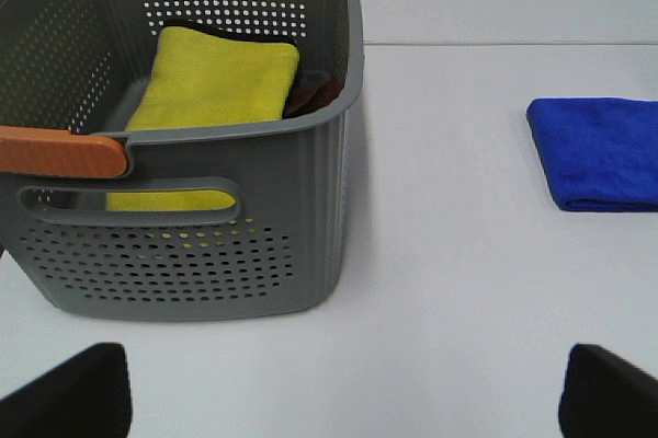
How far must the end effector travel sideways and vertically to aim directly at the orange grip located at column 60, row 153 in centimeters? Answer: 13.1 cm left and 1.9 cm up to line up with the orange grip located at column 60, row 153.
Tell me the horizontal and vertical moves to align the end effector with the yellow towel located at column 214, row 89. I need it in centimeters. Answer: Shift it 12.1 cm left and 2.2 cm up.
